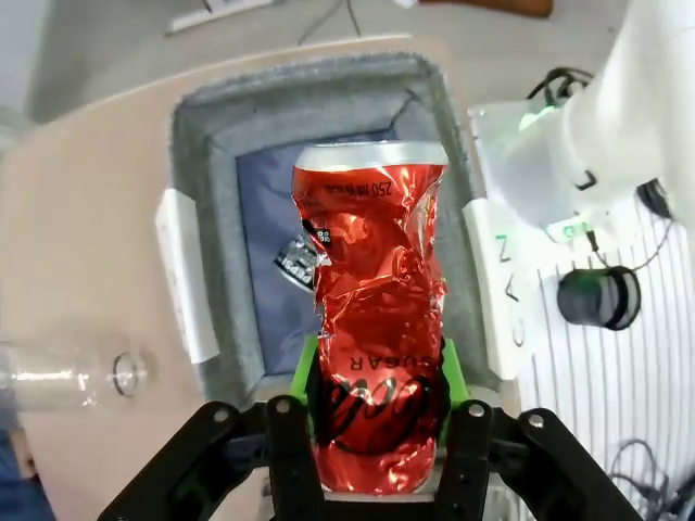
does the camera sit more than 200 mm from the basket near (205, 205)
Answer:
Yes
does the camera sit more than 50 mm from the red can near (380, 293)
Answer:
Yes
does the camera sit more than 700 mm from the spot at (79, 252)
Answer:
No
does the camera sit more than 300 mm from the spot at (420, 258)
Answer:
No
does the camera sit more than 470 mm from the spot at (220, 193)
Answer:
No
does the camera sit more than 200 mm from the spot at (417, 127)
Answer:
Yes
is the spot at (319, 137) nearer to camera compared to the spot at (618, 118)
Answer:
No
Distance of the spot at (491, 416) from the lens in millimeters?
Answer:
Its depth is about 103 mm.
